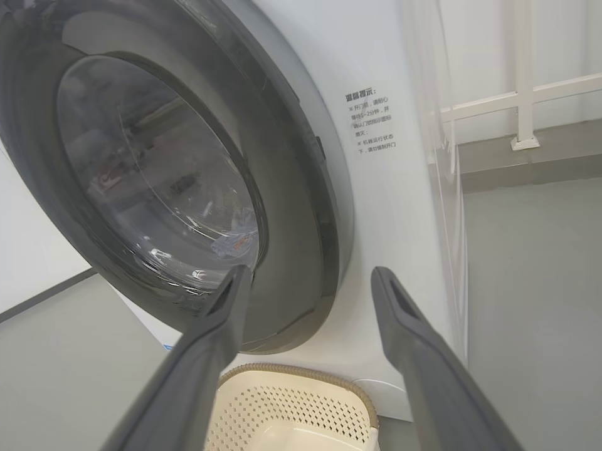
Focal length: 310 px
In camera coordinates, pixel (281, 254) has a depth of 12 inches.
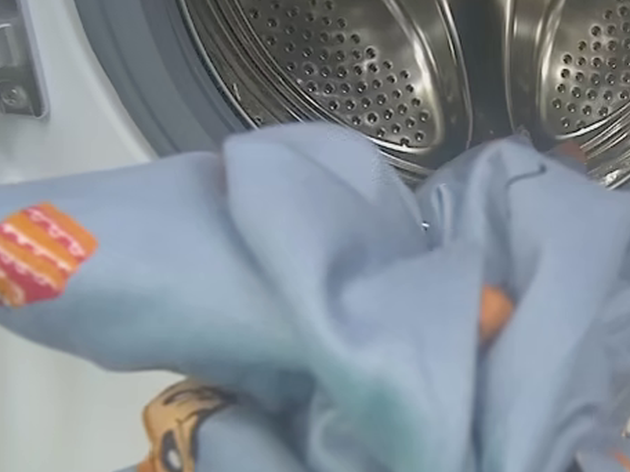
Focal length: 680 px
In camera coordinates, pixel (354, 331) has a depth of 3 inches.
